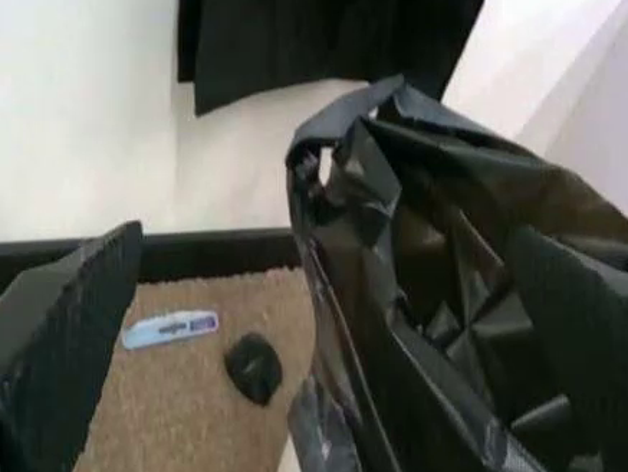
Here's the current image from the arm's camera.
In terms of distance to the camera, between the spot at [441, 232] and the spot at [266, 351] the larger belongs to the spot at [266, 351].
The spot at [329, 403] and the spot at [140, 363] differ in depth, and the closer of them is the spot at [329, 403].
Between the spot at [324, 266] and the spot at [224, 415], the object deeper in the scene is the spot at [224, 415].
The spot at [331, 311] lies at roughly 26 centimeters from the camera.
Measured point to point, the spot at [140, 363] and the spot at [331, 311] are 29 centimeters apart.
